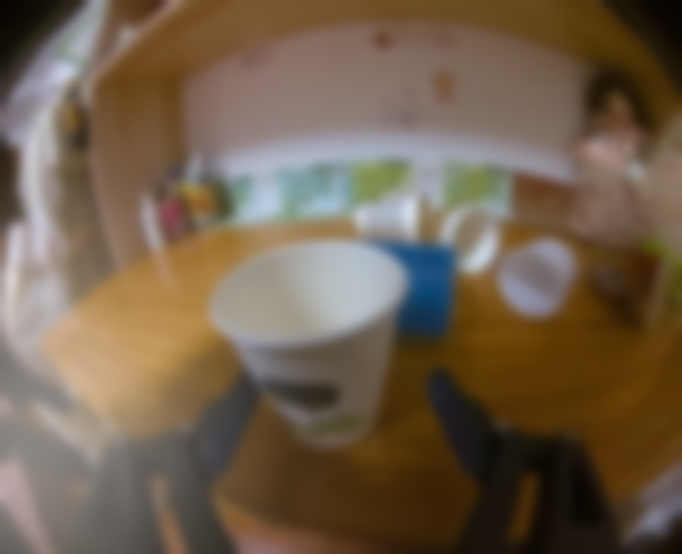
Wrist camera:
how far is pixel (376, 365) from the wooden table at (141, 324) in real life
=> Going straight from the wooden table at (141, 324) to pixel (376, 365) covers 10.8 inches.
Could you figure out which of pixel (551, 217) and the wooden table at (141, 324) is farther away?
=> From the camera's viewpoint, the farther of pixel (551, 217) and the wooden table at (141, 324) is pixel (551, 217).
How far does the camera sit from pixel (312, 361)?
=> The photo places pixel (312, 361) at a depth of 2.8 inches.
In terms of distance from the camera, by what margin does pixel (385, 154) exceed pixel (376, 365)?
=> Taking pixel (376, 365) as the reference, pixel (385, 154) is farther away by 15.0 inches.
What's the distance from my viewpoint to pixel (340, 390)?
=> From the viewpoint of this photo, pixel (340, 390) is 3.2 inches away.
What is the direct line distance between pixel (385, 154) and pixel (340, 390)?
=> The vector from pixel (385, 154) to pixel (340, 390) has a length of 20.0 inches.
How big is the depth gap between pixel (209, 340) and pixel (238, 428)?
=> Pixel (209, 340) sits deeper in the scene than pixel (238, 428), by 4.6 inches.
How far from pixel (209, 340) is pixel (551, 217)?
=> From pixel (551, 217) to pixel (209, 340) it is 25.8 inches.
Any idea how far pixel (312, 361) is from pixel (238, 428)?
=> A straight line from pixel (312, 361) to pixel (238, 428) would be 1.7 inches long.
